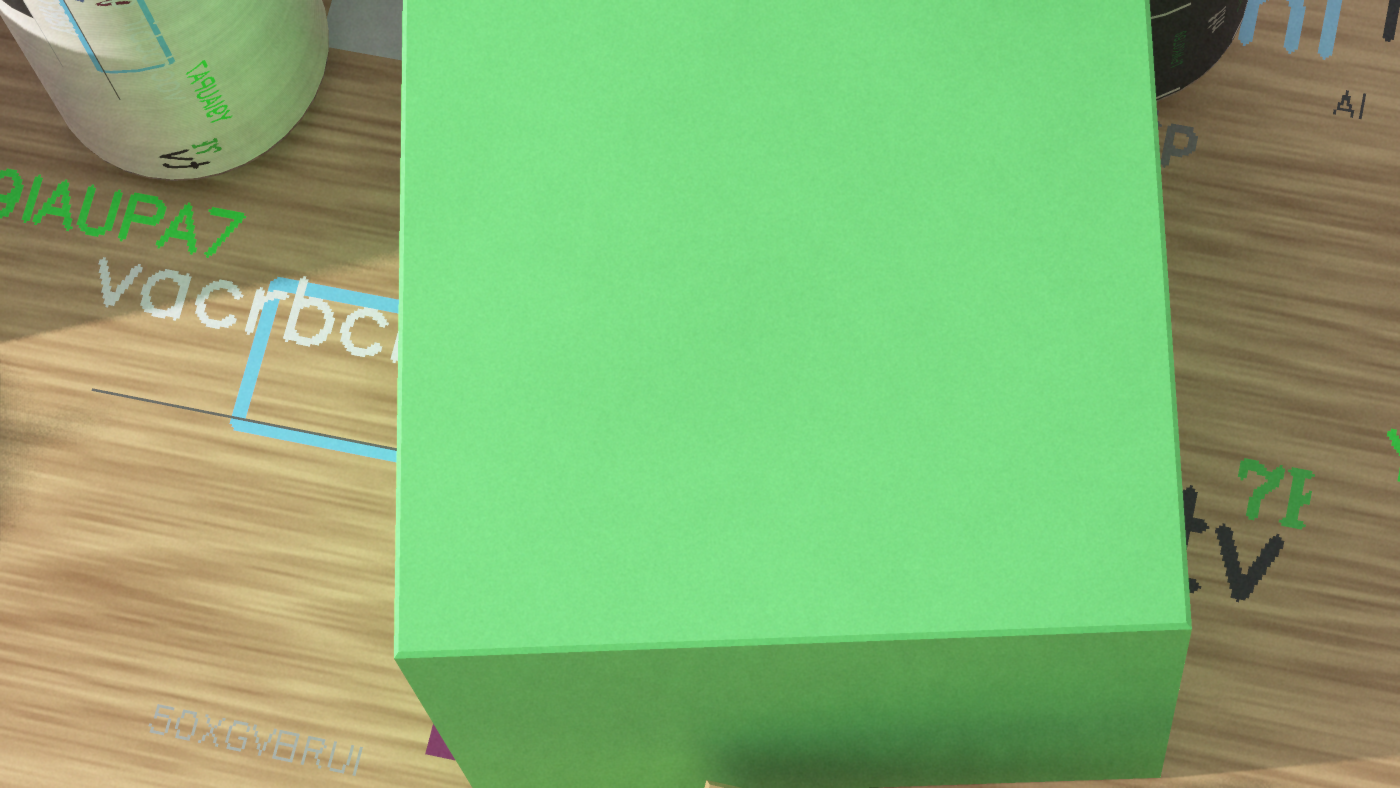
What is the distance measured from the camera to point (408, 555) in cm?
51.1

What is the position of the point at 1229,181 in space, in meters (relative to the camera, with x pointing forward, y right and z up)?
(0.623, 0.096, 0.038)

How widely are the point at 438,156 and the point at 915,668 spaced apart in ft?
0.354

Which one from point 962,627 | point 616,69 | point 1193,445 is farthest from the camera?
point 1193,445

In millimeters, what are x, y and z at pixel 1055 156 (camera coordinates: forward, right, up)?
(525, 54, 36)

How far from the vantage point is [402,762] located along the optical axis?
599 millimetres

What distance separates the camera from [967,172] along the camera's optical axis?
0.525m

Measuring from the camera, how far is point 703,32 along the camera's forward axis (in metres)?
0.537

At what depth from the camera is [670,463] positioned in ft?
1.683

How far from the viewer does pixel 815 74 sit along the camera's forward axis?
533mm

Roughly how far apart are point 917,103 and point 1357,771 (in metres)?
0.145

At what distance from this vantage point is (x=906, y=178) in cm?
52.6

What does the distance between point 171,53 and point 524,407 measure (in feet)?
0.367

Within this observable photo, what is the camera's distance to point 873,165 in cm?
52.7

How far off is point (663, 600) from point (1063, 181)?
89 mm

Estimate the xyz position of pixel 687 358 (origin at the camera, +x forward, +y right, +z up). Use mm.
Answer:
(519, -2, 5)

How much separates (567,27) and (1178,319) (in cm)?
13.8

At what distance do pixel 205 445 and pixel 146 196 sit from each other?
5.1cm

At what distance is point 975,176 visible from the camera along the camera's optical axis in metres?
0.525

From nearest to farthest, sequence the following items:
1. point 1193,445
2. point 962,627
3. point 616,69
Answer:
1. point 962,627
2. point 616,69
3. point 1193,445

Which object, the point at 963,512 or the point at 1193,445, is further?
the point at 1193,445
